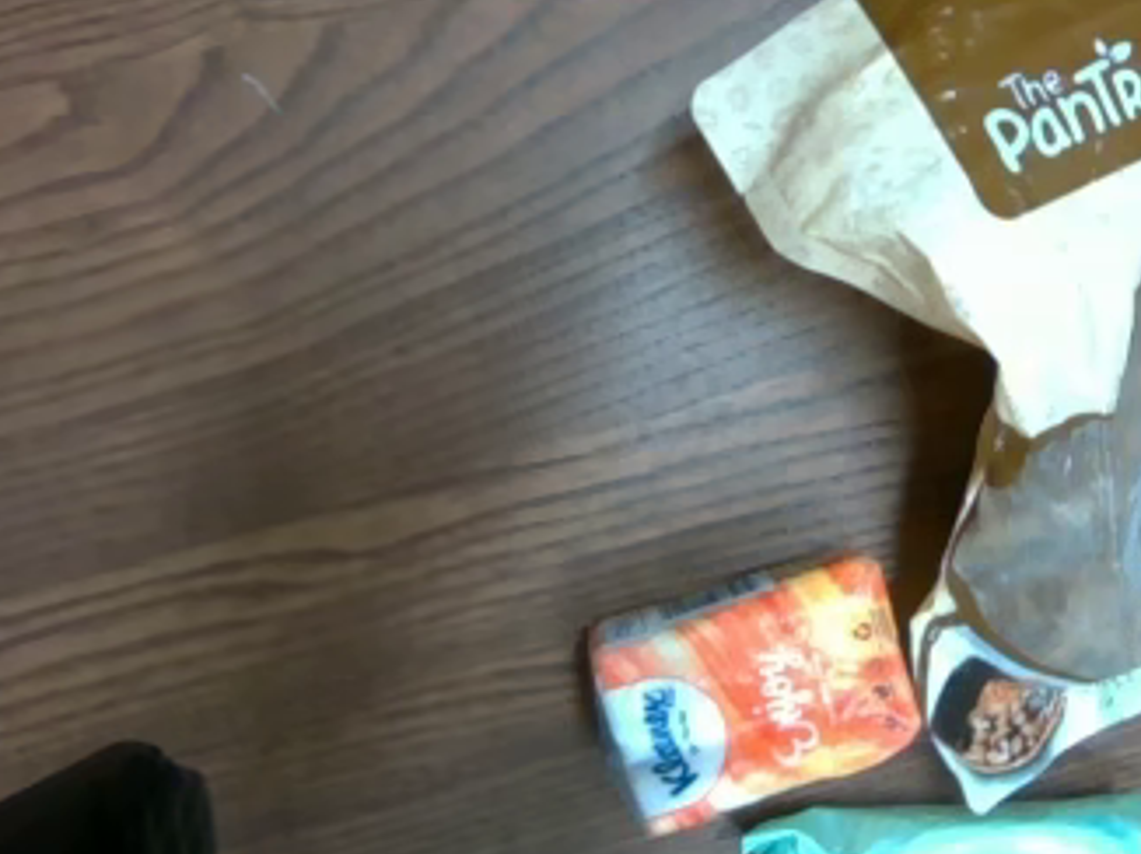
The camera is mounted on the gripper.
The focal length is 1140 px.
the orange packet at pixel (750,684) length estimate: 0.076 meters
the orange packet at pixel (750,684) est. width: 0.052 meters
distance from camera to the tan Pantree pouch at pixel (967,131): 0.235 meters
